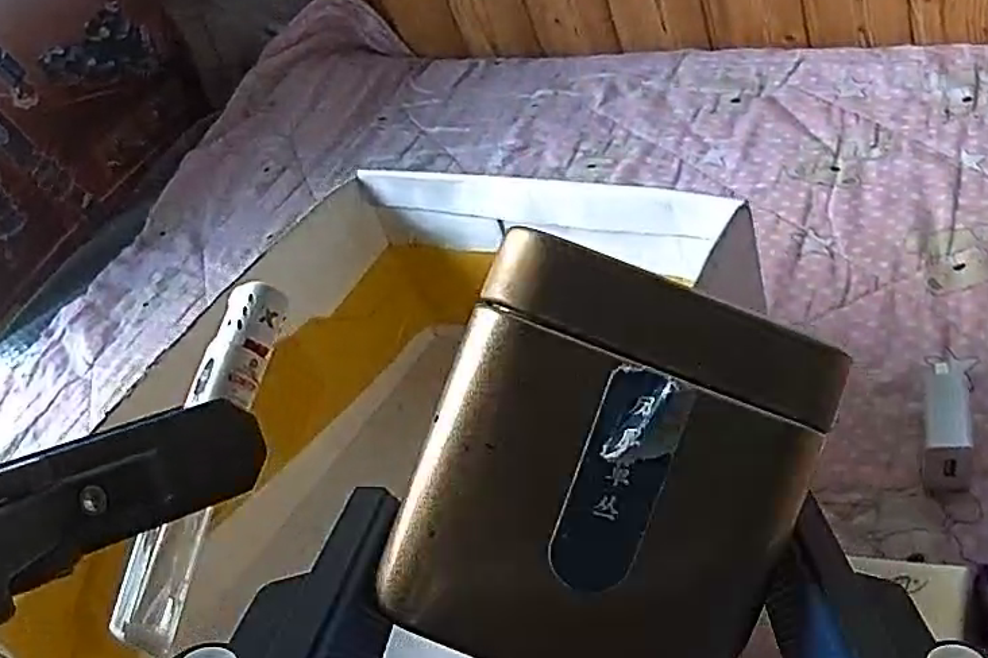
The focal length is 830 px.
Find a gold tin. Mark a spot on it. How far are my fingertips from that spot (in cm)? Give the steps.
Where the fingertips would meet: pixel (587, 518), depth ≈ 12.9 cm
Gold tin: pixel (621, 449), depth ≈ 9.4 cm
Ahead = object depth - fingertip depth = 9.4 - 12.9 = -3.5 cm
Right of the fingertips ≈ 0.4 cm
Down from the fingertips ≈ -1.8 cm
Distance = √(ahead² + right² + down²) = √((-3.5)² + 0.4² + (-1.8)²) = 4.0 cm
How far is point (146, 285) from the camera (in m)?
0.67
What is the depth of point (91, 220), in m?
0.82
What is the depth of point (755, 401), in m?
0.10
